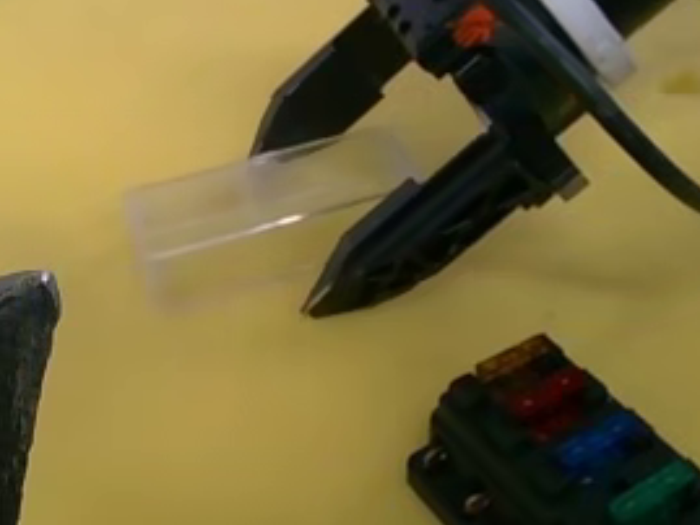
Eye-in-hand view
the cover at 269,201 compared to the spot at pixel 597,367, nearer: spot at pixel 597,367
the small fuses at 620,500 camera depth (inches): 9
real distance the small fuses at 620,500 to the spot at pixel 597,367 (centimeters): 6
